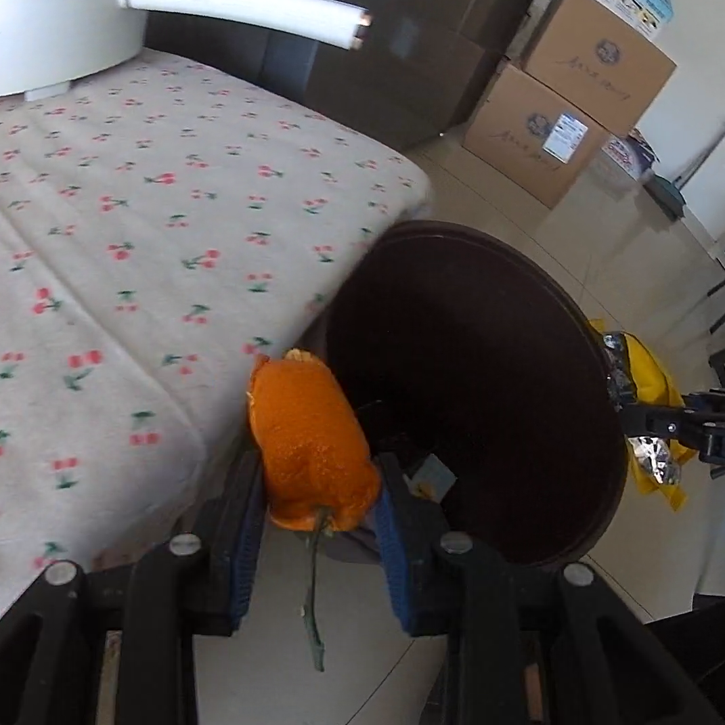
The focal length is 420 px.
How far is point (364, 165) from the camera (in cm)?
26.9
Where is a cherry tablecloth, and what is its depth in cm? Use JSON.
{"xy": [32, 274], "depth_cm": 15.8}
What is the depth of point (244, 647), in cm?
35.9
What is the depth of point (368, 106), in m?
0.552
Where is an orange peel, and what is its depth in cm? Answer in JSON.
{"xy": [309, 443], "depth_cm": 11.2}
